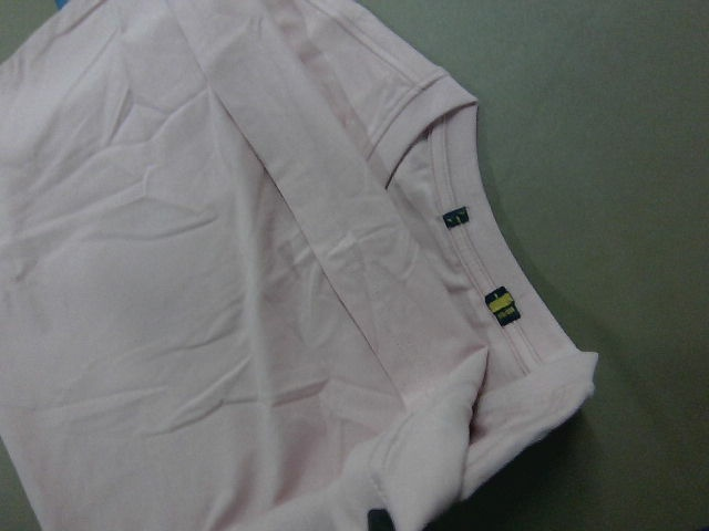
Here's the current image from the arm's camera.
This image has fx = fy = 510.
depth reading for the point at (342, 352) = 28.0 centimetres
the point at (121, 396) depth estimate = 31.1 centimetres
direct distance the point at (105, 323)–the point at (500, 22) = 28.3 centimetres
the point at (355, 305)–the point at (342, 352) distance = 2.7 centimetres
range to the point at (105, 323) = 31.5 centimetres
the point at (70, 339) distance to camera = 32.2 centimetres
